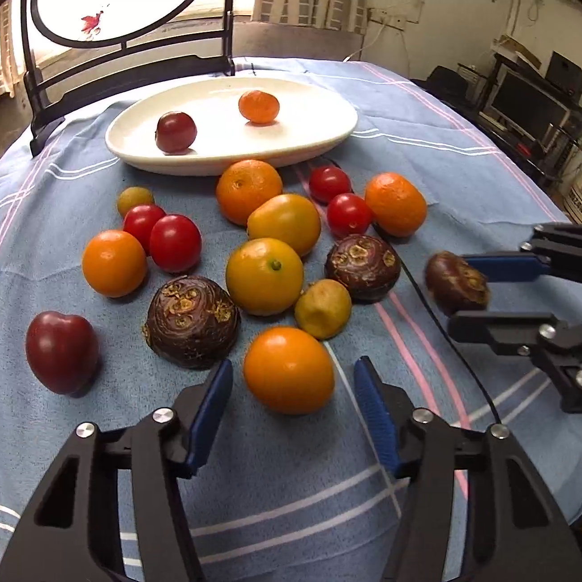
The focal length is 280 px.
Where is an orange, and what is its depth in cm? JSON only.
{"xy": [287, 370], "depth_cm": 9.8}
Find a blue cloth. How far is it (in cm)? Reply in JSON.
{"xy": [290, 500], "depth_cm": 9.2}
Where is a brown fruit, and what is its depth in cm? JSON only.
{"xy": [459, 288], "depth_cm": 10.7}
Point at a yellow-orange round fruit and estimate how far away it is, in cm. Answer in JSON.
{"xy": [113, 259], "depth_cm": 12.0}
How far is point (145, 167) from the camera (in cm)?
17.2
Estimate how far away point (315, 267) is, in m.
0.163
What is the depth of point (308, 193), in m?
0.200
